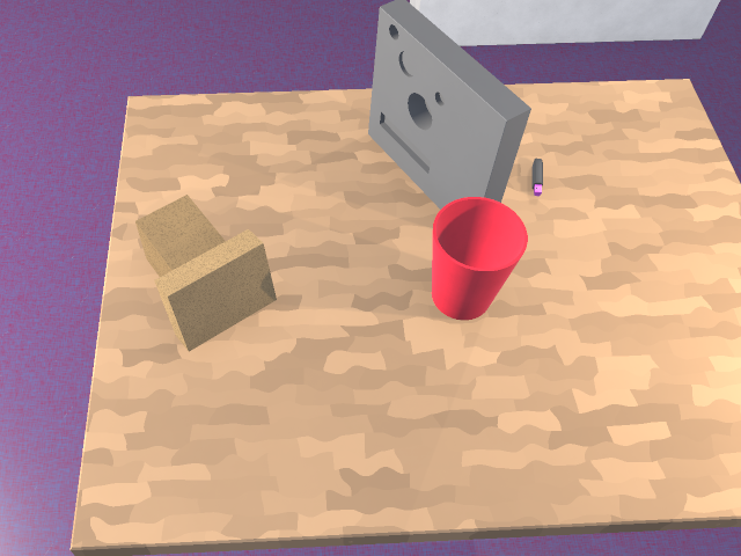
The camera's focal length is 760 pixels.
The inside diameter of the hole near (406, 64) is 2.8 cm.
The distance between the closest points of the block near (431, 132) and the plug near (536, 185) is 7.3 cm.
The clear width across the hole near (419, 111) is 4.2 cm.
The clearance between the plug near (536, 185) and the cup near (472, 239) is 13.6 cm.
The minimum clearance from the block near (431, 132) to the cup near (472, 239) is 2.9 cm.
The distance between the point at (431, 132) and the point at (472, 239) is 12.7 cm.
